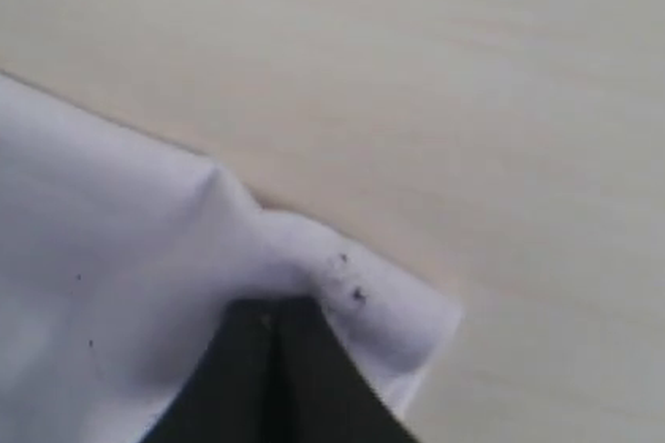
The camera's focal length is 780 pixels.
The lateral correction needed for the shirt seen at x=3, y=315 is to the left.
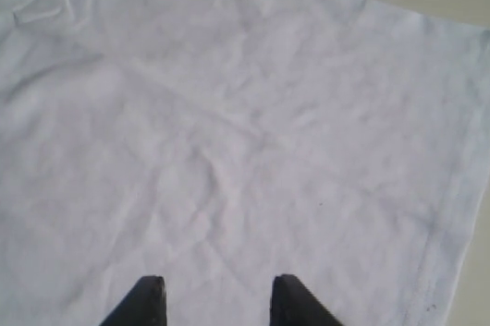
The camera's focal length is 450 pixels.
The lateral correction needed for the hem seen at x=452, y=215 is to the right.
